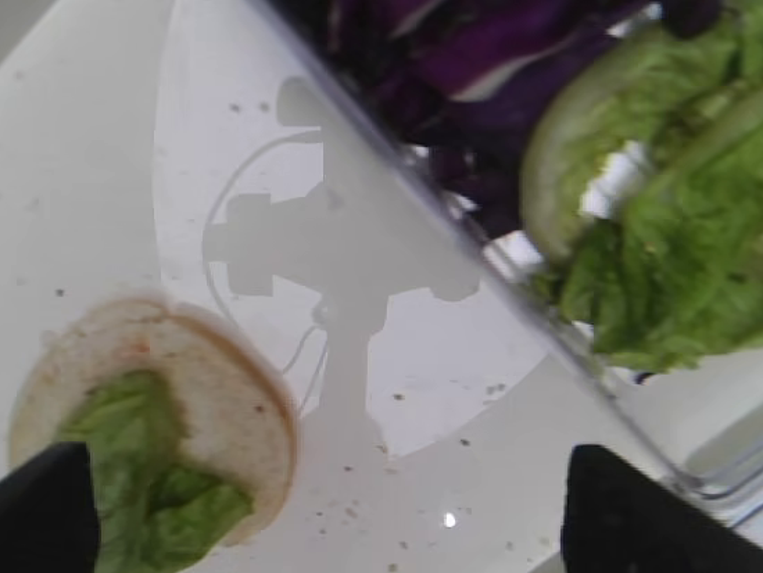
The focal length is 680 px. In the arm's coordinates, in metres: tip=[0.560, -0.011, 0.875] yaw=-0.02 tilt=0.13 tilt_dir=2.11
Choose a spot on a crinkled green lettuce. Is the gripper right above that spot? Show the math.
Crinkled green lettuce: pixel (165, 511)
Where the gripper would land: (348, 332)
Gap right in the image ≈ -0.054 m
Gap up in the image ≈ -0.052 m
Image right, in the arm's axes = (cos(yaw), sin(yaw)) = (cos(-0.02), sin(-0.02)) = (1.000, -0.020)
Image up, in the arm's axes = (-sin(yaw), cos(yaw)) = (0.020, 1.000)
Move = gap right · image right + gap up · image up = -0.054 · (1.000, -0.020) + (-0.052) · (0.020, 1.000) = (-0.055, -0.051) m
Target = tip + move = (0.560, -0.011) + (-0.055, -0.051) = (0.505, -0.062) m
Length of the move = √((-0.055)² + (-0.051)²) = 0.075 m
Lined up (within 0.02 m)? 0.075 ≥ 0.02, so no
